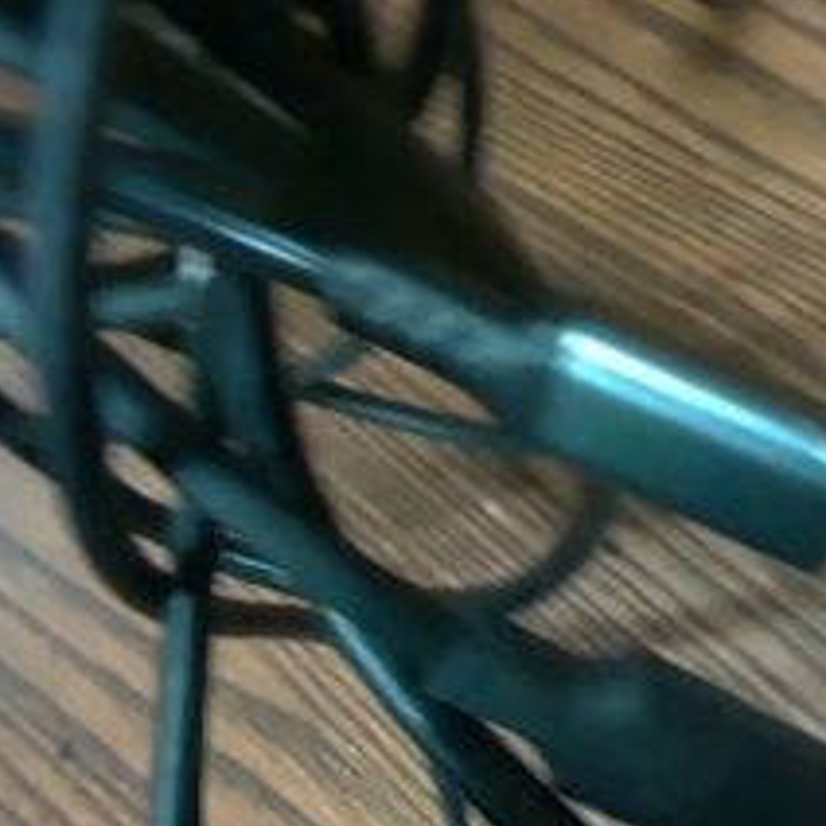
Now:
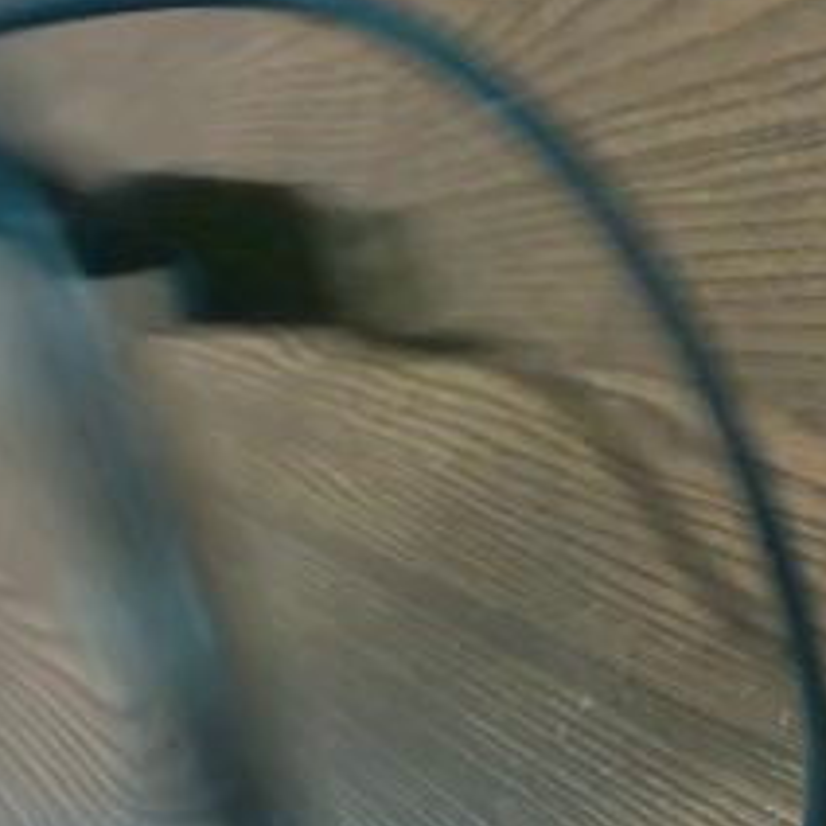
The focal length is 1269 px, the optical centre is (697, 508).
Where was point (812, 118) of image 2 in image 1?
out of view
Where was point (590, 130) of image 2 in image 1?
out of view
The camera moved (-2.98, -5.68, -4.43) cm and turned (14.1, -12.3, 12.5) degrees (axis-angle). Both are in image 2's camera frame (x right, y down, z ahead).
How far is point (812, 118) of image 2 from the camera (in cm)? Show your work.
In image 1: out of view, so can't triangulate
Estimated depth ≈ 32.4 cm
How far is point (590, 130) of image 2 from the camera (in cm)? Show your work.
In image 1: out of view, so can't triangulate
Estimated depth ≈ 38.7 cm
